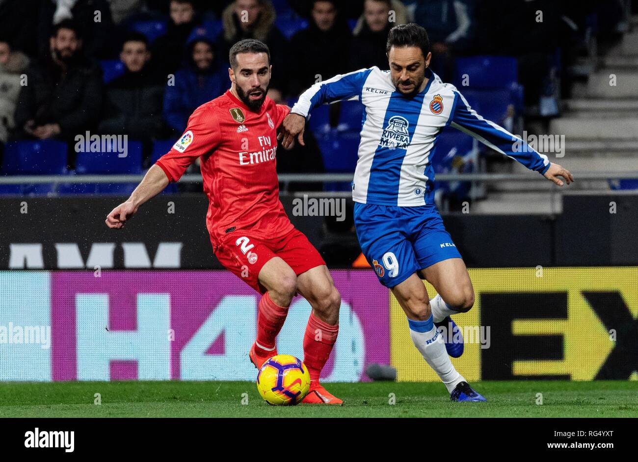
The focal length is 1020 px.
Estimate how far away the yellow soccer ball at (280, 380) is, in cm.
569.1
